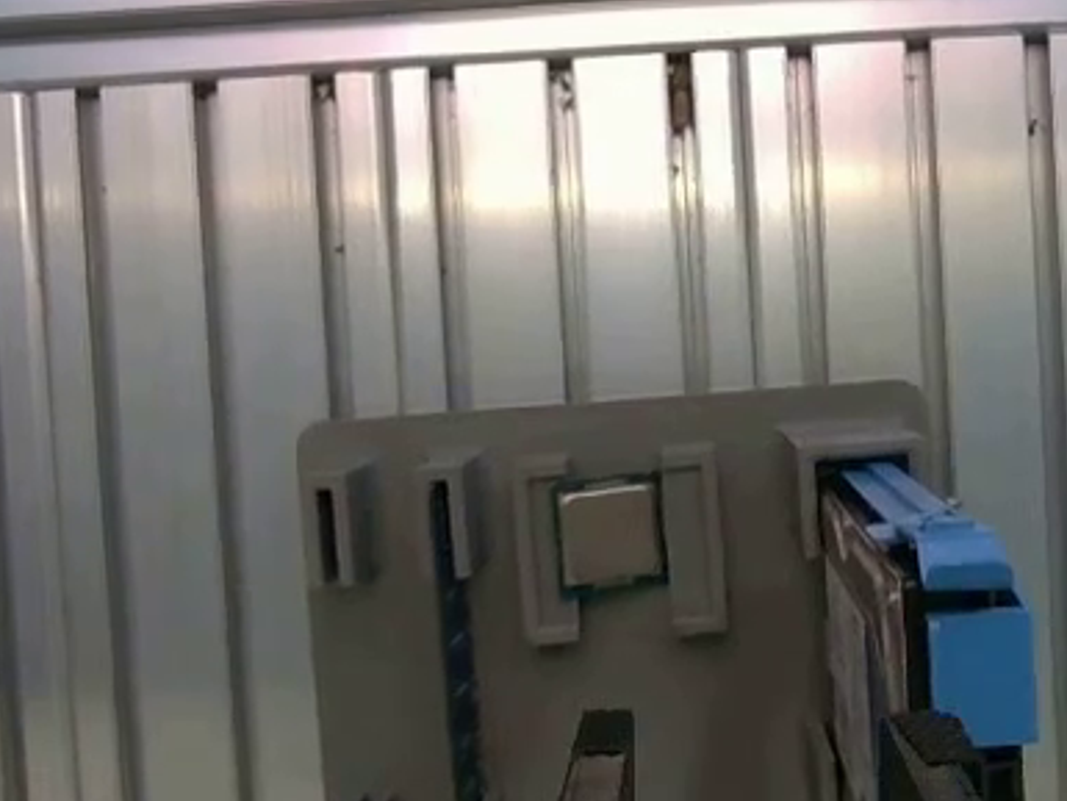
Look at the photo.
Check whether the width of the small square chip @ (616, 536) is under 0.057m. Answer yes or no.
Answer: yes
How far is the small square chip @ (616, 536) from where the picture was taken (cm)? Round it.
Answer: About 35cm.
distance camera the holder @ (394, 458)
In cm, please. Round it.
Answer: The depth is 36cm.
